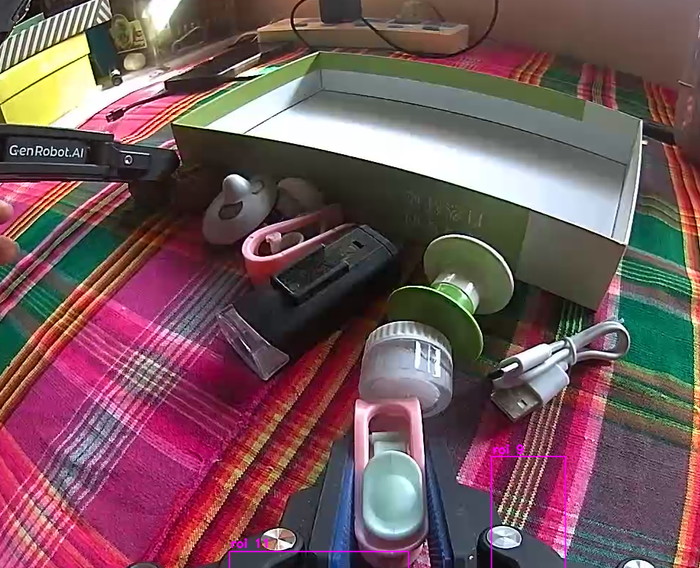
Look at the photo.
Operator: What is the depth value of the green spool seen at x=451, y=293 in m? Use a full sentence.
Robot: The depth of the green spool seen at x=451, y=293 is 0.139 m.
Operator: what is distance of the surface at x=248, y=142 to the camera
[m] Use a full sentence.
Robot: The picture puts the surface at x=248, y=142 at a depth of 0.211 m.
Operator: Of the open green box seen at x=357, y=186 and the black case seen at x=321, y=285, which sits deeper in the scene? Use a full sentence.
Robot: In this photo, of the open green box seen at x=357, y=186 and the black case seen at x=321, y=285, the more distant one is the open green box.
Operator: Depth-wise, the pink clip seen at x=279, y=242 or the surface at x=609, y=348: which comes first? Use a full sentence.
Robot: The pink clip seen at x=279, y=242 and the surface at x=609, y=348 differ in depth, and the closer of them is the surface at x=609, y=348.
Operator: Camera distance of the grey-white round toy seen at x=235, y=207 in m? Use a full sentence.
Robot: The depth of the grey-white round toy seen at x=235, y=207 is 0.192 m.
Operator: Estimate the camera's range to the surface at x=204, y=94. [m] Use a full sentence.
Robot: The surface at x=204, y=94 appears at a camera distance of 0.382 m.
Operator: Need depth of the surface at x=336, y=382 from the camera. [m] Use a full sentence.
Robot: Along the camera's viewing axis, the surface at x=336, y=382 is 0.146 m out.
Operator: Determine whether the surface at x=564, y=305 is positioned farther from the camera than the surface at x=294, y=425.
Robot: yes
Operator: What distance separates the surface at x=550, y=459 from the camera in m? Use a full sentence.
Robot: The distance between the lens and the surface at x=550, y=459 is 0.118 m.
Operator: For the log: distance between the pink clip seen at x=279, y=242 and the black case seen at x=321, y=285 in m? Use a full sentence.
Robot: The straight-line distance between the pink clip seen at x=279, y=242 and the black case seen at x=321, y=285 is 0.038 m.
